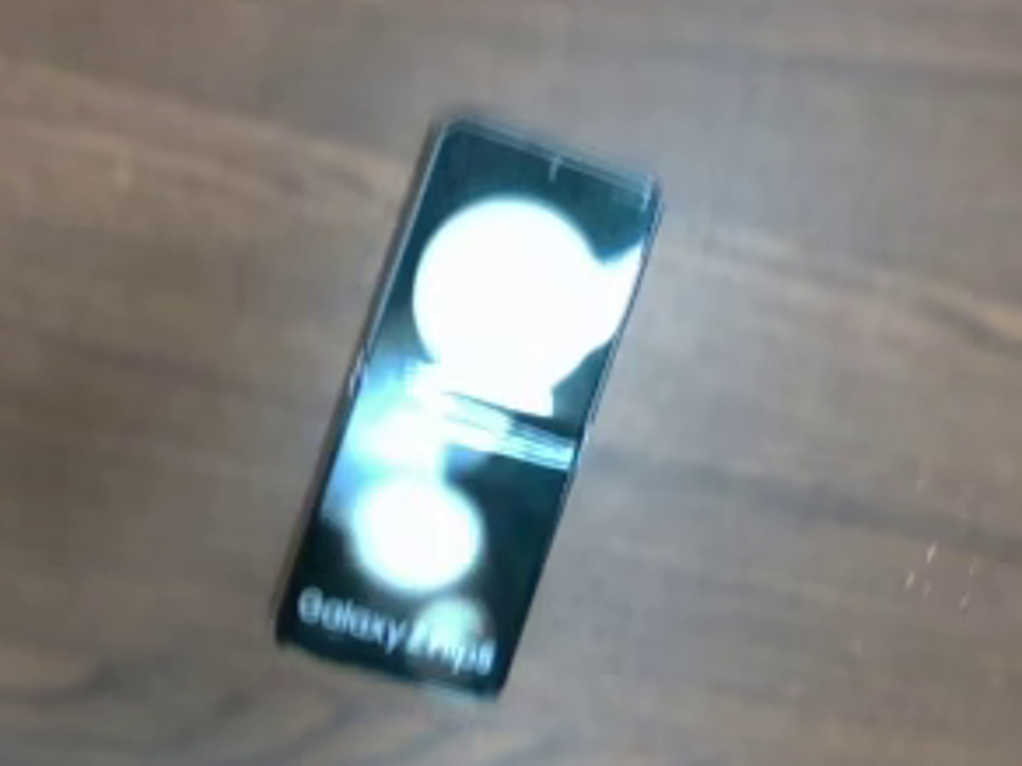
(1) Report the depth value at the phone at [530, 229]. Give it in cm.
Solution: 33.5 cm.
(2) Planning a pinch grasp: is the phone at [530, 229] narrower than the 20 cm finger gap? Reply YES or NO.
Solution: YES.
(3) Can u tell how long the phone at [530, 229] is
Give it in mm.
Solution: 161 mm.
